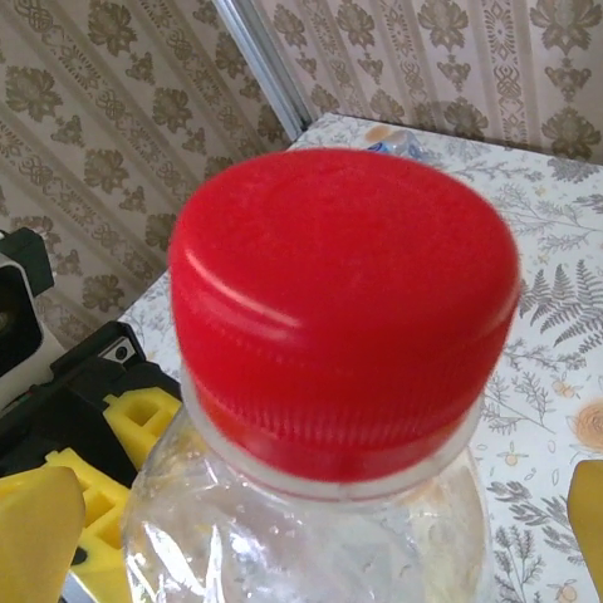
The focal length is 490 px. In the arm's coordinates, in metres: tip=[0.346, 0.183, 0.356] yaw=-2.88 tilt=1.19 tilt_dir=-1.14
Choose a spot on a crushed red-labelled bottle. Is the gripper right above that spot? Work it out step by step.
Crushed red-labelled bottle: pixel (390, 319)
Where the gripper would land: below the picture
Error right in the picture ≈ 0.029 m
Error up in the picture ≈ -0.009 m (measured in the arm's xy plane; from this camera angle, the point appears above the landing spot)
Picture right, in the arm's axes = (cos(yaw), sin(yaw)) = (cos(-2.88), sin(-2.88)) = (-0.966, -0.259)
Picture up, in the arm's axes = (-sin(yaw), cos(yaw)) = (0.259, -0.966)
Move = error right · picture right + error up · picture up = 0.029 · (-0.966, -0.259) + (-0.009) · (0.259, -0.966) = (-0.030, 0.001) m
Target = tip + move = (0.346, 0.183) + (-0.030, 0.001) = (0.316, 0.184) m
Length of the move = √((-0.030)² + 0.001²) = 0.030 m
Lined up (within 0.02 m)? 0.030 ≥ 0.02, so no
